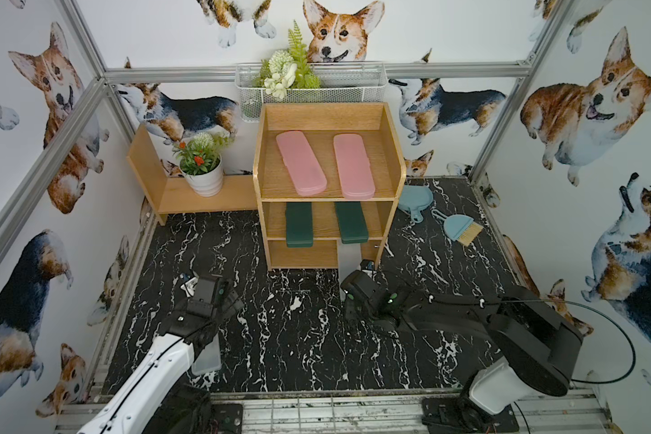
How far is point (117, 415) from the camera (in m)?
0.443
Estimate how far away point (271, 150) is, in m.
0.865
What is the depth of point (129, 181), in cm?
98.2
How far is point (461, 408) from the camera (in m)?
0.690
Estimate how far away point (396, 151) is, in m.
0.741
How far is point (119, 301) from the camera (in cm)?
100.0
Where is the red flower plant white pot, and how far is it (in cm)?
(201, 162), 99.4 cm
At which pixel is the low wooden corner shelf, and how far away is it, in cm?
(169, 195), 111.7 cm
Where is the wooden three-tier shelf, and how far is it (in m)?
(383, 151), 0.862 m
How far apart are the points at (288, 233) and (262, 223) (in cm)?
8.4
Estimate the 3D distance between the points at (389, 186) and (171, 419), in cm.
63.2
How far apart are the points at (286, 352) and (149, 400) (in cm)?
43.1
